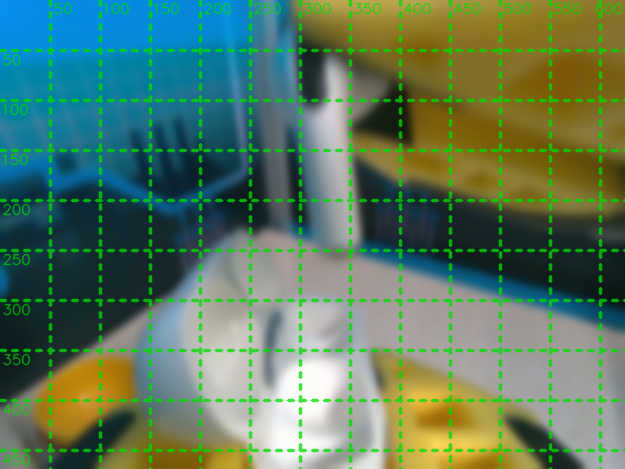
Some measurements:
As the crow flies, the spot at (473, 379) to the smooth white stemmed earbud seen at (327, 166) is 549 mm.
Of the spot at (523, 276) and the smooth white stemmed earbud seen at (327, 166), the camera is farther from the spot at (523, 276).
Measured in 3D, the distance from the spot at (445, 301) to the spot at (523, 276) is 165 mm.
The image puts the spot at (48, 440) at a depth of 391 mm.
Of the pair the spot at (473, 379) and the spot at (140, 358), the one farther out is the spot at (473, 379).
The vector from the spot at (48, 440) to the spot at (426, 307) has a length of 534 mm.
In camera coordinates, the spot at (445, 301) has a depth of 650 mm.
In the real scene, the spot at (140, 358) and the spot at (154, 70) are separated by 644 mm, point to point.
